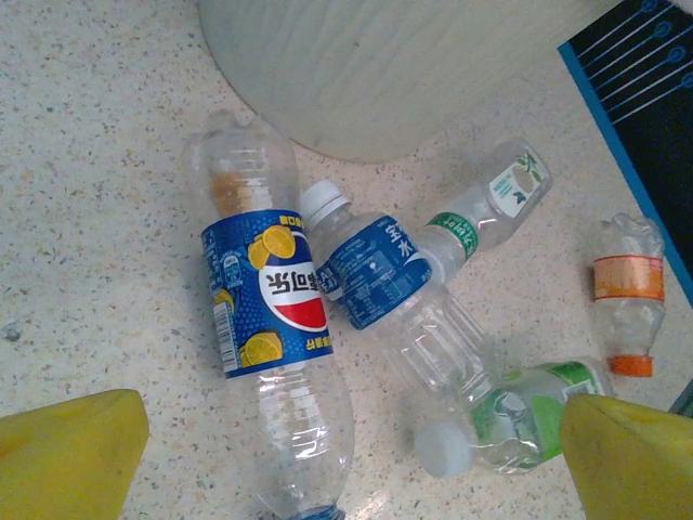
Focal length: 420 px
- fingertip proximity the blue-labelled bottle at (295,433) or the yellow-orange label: The blue-labelled bottle
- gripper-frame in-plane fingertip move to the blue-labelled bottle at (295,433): Left 2.7 cm, down 9.0 cm
